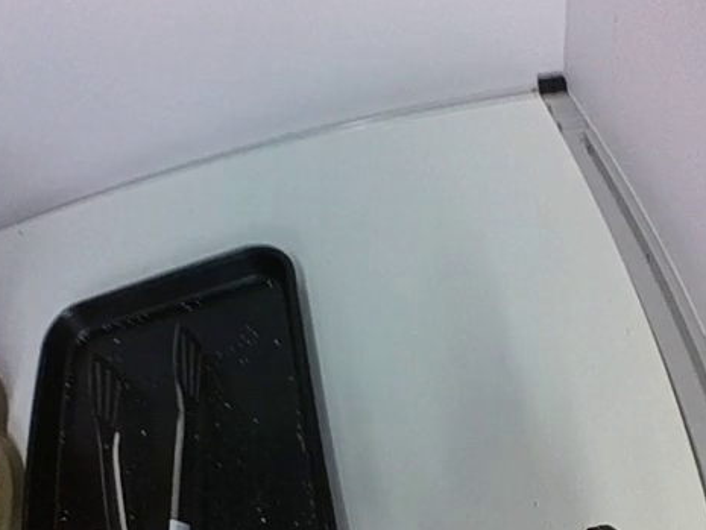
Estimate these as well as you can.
- Tell me: point (52, 447) or point (501, 43), which is nearer the camera? Reply in plain English.
- The closer one is point (52, 447).
- Please tell me the depth of point (574, 8) as seen from the camera. (Unit: centimetres) Reply in plain English.
- Roughly 43.2 centimeters from the viewpoint.
- Please compare point (34, 460) and point (363, 26) and say which is nearer to the camera. Reply in plain English.
- I'd say point (34, 460).
- how far away is point (220, 418) from the camera in this shot
(Unit: centimetres) Reply in plain English.
- 35.2 centimeters or so.
